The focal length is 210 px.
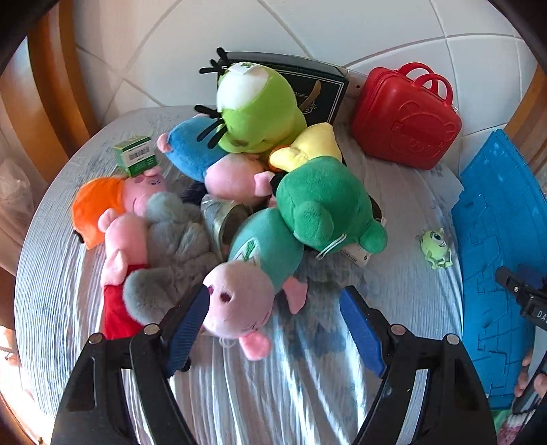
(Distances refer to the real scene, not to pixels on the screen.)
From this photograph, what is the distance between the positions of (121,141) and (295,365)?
2.086 ft

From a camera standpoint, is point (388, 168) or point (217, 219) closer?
point (217, 219)

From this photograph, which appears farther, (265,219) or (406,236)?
(406,236)

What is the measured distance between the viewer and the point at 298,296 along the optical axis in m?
0.261

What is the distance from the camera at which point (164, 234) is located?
0.740 ft

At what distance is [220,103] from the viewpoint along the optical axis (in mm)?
222

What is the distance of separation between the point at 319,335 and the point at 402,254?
240 mm

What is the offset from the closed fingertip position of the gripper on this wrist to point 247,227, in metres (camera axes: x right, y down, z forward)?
(-0.029, -0.038, 0.113)

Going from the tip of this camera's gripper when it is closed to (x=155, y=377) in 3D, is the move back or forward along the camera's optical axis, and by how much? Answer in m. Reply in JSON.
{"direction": "back", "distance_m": 0.082}

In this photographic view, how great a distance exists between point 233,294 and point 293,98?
25.2 cm

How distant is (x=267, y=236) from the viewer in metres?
0.231

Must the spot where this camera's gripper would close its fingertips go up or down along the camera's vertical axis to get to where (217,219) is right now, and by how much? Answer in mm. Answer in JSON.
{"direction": "up", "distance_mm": 47}

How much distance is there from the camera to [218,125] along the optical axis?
23.7cm

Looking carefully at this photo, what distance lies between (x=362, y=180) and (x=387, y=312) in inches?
11.51

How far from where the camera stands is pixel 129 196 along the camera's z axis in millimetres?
269

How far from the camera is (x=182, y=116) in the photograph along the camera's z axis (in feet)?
1.618

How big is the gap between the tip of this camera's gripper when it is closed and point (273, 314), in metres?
0.181

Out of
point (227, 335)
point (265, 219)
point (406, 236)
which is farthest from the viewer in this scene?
point (406, 236)

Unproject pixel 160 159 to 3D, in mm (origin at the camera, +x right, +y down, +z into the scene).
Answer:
(-242, -153, 391)

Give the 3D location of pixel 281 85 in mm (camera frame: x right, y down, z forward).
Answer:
(12, -181, 219)

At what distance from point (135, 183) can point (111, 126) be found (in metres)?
0.408

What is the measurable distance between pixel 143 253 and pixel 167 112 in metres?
0.499

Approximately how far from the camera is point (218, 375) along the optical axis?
23.4cm

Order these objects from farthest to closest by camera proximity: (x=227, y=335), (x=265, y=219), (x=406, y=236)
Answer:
1. (x=406, y=236)
2. (x=265, y=219)
3. (x=227, y=335)

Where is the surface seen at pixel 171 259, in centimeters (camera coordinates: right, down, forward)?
(-11.6, 3.4, 22.1)

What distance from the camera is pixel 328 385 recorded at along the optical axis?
0.242 m
